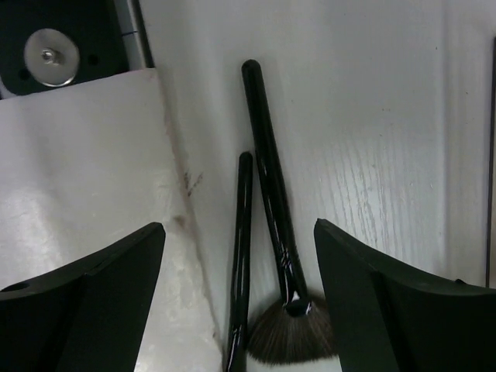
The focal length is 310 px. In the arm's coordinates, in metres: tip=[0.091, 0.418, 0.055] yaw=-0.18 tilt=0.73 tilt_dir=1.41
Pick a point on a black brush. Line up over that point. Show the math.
Black brush: pixel (291, 333)
Going straight down, the gripper lands at: (241, 213)
Error right in the image ≈ 0.031 m
Error up in the image ≈ -0.079 m
Image right, in the arm's axes = (cos(yaw), sin(yaw)) = (cos(-0.18), sin(-0.18)) = (0.984, -0.179)
Image up, in the arm's axes = (-sin(yaw), cos(yaw)) = (0.179, 0.984)
Move = error right × image right + error up × image up = 0.031 × (0.984, -0.179) + (-0.079) × (0.179, 0.984) = (0.016, -0.083) m
Goal = tip + move = (0.091, 0.418) + (0.016, -0.083) = (0.107, 0.335) m
Distance to move = √(0.016² + (-0.083)²) = 0.085 m
Lined up before the move (within 0.02 m)? 0.085 ≥ 0.02, so no
